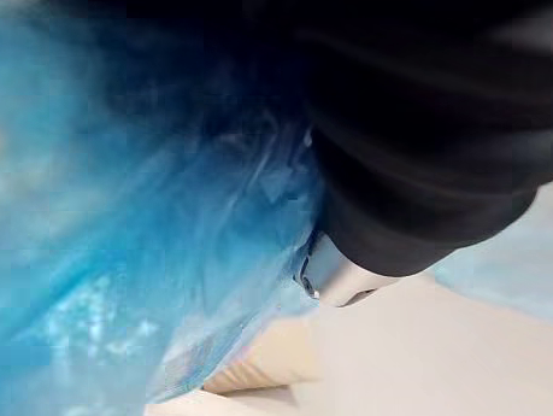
the bag seen at x=41, y=279 depth from viewpoint (millimetres):
60
the surface at x=457, y=59 camera distance (millimetres):
49
depth reading for the surface at x=106, y=199 (millimetres):
67
the surface at x=299, y=35 → the bag seen at x=41, y=279 length (millimetres):
60
